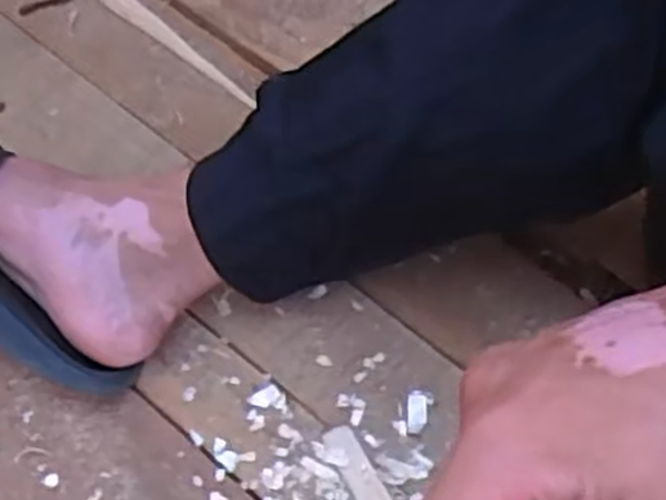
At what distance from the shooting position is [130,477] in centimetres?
59.0

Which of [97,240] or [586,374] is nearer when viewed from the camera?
[586,374]

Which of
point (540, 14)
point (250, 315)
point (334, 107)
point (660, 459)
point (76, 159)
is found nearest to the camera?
point (660, 459)

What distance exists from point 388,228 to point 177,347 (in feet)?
0.592

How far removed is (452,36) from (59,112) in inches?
14.60

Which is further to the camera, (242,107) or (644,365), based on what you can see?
(242,107)

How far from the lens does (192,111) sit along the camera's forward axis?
2.387 ft

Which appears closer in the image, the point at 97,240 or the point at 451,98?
the point at 451,98

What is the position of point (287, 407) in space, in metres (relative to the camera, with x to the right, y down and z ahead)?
(-0.029, 0.101, 0.617)

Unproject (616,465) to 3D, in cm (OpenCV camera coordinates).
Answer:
(7.1, 5.4, 24.2)

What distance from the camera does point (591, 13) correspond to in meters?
0.444

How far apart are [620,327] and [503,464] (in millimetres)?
51

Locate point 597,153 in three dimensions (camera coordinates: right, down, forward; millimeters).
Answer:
(133, -48, 490)

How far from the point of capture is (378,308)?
644 mm

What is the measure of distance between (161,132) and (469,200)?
29.1 centimetres

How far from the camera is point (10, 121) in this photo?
73.4 cm

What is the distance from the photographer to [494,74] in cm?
47.1

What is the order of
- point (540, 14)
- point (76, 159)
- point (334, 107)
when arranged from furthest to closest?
point (76, 159)
point (334, 107)
point (540, 14)

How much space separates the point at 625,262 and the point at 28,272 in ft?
1.305

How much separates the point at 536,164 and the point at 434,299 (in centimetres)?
17.3

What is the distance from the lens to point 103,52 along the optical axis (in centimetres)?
76.3

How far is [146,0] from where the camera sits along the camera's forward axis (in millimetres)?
781

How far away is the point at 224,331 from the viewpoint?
2.114 ft
